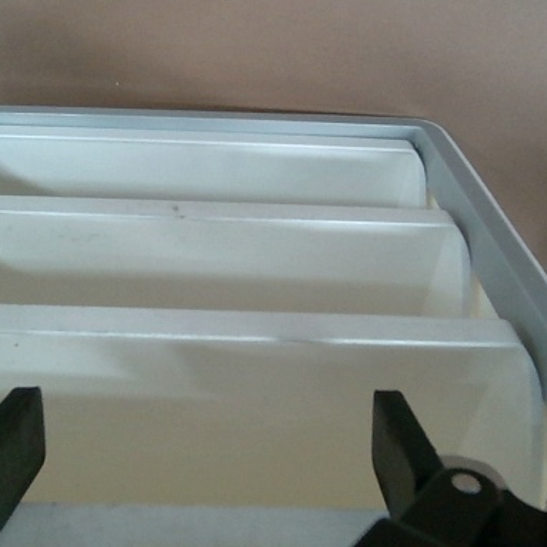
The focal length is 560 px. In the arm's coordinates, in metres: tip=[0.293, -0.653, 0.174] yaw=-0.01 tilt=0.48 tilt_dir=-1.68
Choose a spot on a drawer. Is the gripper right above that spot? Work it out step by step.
Drawer: at (156, 354)
Where the gripper would land: (217, 360)
Offset right in the image ~ -0.021 m
Offset up in the image ~ 0.003 m
Image right, in the arm's axes = (cos(yaw), sin(yaw)) = (cos(-0.01), sin(-0.01)) = (1.000, -0.010)
Image up, in the arm's axes = (-sin(yaw), cos(yaw)) = (0.010, 1.000)
Move = offset right * image right + offset up * image up = -0.021 * (1.000, -0.010) + 0.003 * (0.010, 1.000) = (-0.021, 0.003) m
Target = tip + move = (0.293, -0.653) + (-0.021, 0.003) = (0.272, -0.650) m
Distance to move = sqrt((-0.021)**2 + 0.003**2) = 0.021 m
Lined up (within 0.02 m)? 0.021 >= 0.02, so no
